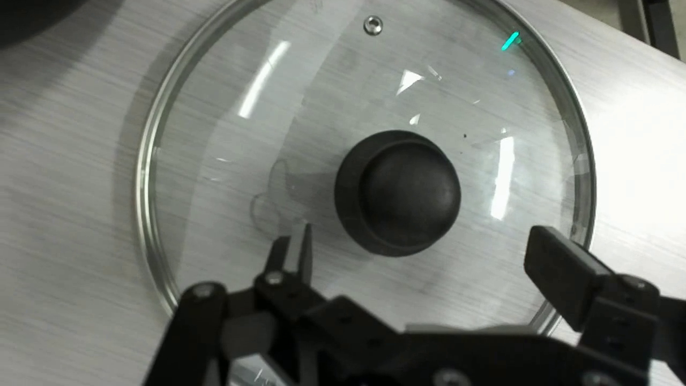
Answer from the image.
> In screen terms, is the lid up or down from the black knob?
up
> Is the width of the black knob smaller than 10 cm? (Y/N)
Y
